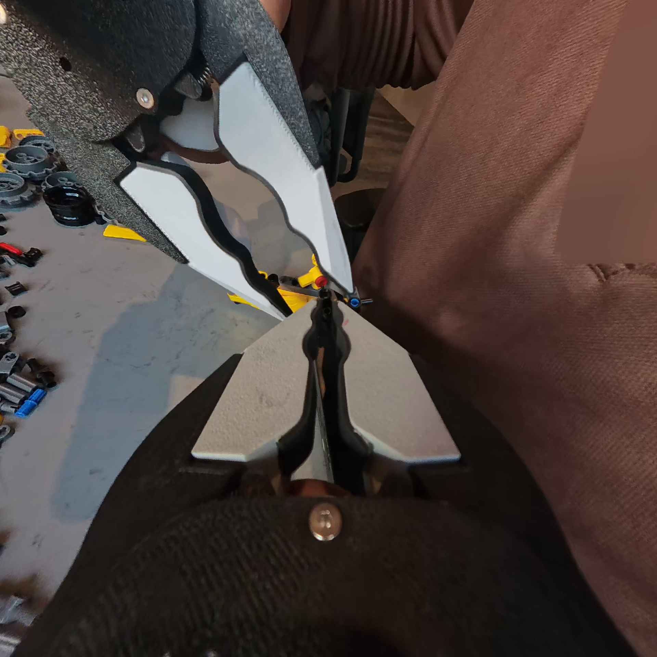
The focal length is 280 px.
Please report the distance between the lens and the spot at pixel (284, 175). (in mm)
114 mm.
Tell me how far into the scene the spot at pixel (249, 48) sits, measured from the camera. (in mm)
The depth is 92 mm.
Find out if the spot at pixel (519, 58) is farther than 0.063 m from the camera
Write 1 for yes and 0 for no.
1
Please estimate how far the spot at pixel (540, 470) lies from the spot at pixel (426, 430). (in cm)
Roughly 8.7 cm in a straight line.
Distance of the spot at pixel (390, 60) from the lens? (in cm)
I'd estimate 25.0 cm.
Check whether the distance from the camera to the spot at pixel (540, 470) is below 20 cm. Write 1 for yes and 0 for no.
1
